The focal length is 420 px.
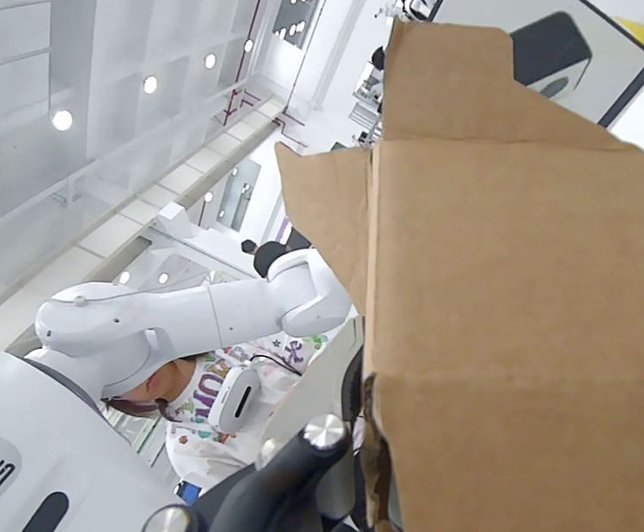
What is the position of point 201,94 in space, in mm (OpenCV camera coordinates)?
(-1940, -2747, 7304)

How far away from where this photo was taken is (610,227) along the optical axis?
8.4 cm

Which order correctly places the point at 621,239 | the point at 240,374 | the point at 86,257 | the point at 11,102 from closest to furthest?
1. the point at 621,239
2. the point at 240,374
3. the point at 11,102
4. the point at 86,257

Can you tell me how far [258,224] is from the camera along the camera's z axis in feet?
22.86

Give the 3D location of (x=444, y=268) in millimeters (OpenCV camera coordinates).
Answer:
(23, 0, 79)

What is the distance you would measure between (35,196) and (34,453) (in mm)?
5978

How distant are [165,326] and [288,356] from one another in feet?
1.72

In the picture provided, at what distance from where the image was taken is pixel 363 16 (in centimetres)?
637.3

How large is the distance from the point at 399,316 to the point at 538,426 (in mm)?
29

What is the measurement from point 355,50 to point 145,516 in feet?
23.32

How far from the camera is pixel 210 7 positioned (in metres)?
6.54

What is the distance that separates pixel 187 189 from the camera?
22.556 ft

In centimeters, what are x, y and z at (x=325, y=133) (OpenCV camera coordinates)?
(3.6, -215.5, 707.1)

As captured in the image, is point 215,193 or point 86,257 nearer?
point 86,257

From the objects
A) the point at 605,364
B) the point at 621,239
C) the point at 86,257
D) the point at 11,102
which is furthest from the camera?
the point at 86,257

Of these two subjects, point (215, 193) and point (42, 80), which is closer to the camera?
point (42, 80)

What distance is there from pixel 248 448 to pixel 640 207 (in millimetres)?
1009

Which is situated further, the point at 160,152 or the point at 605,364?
the point at 160,152

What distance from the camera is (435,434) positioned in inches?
2.34

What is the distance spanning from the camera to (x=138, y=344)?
21.61 inches

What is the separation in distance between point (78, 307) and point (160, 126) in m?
6.97

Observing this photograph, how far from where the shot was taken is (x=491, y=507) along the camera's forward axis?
54 millimetres

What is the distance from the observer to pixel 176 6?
601.9 centimetres
